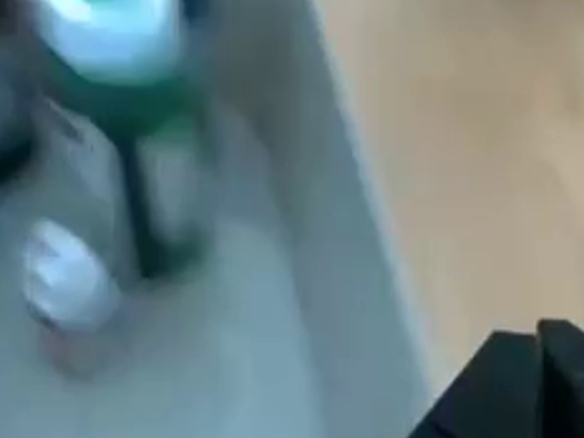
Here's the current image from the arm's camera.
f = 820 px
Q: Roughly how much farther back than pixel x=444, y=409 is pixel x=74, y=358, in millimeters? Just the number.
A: 153
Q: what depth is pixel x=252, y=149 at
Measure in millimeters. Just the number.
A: 286
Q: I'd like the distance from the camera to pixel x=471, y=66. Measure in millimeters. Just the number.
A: 336
